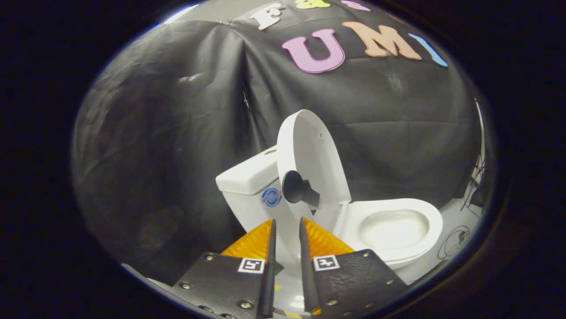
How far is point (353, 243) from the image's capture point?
39.5 cm

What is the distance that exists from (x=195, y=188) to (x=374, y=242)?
2.266ft

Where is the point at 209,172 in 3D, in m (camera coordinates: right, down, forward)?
(-0.304, 0.032, 0.510)

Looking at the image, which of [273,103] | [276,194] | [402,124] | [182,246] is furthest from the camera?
[273,103]

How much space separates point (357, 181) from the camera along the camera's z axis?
75.8cm

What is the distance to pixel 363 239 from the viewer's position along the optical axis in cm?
39.8

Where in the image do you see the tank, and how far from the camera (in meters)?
(250, 175), 0.247 meters

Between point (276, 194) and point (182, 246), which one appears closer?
point (276, 194)

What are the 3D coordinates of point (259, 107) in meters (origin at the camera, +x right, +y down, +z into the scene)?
(-0.140, -0.339, 0.679)

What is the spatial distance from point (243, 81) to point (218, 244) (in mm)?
922

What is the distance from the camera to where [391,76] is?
0.434 metres

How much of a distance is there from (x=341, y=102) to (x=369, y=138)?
255mm

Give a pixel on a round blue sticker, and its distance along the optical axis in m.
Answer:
(271, 197), 0.276 m

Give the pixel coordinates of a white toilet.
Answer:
(327, 208)

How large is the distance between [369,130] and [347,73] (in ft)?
1.175

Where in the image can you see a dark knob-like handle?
(298, 188)

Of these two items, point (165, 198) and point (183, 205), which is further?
point (183, 205)

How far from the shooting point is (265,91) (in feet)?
2.197

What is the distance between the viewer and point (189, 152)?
1.497ft

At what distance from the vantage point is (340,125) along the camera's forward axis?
683 millimetres

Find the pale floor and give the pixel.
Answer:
(453, 212)

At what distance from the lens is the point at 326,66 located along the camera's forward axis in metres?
0.565

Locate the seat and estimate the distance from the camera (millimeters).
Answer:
(393, 226), 375 millimeters
